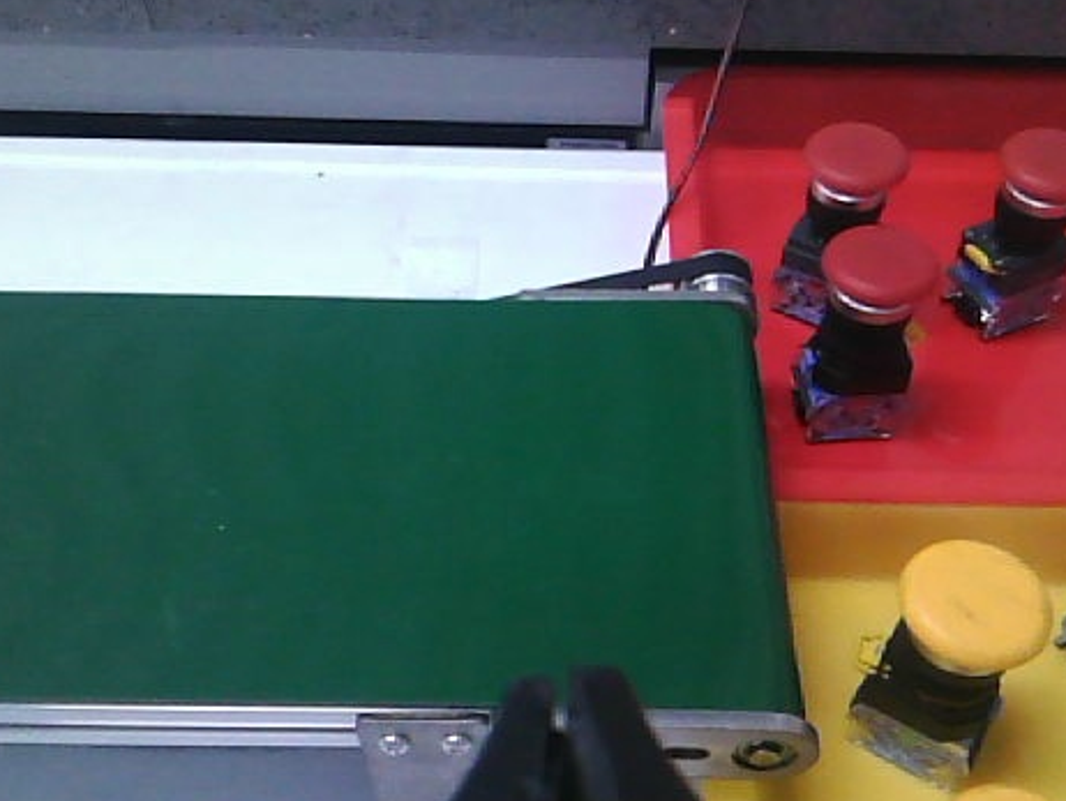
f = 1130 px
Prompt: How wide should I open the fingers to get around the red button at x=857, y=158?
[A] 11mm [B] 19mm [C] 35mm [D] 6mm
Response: C

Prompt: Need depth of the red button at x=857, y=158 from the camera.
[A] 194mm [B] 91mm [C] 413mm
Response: C

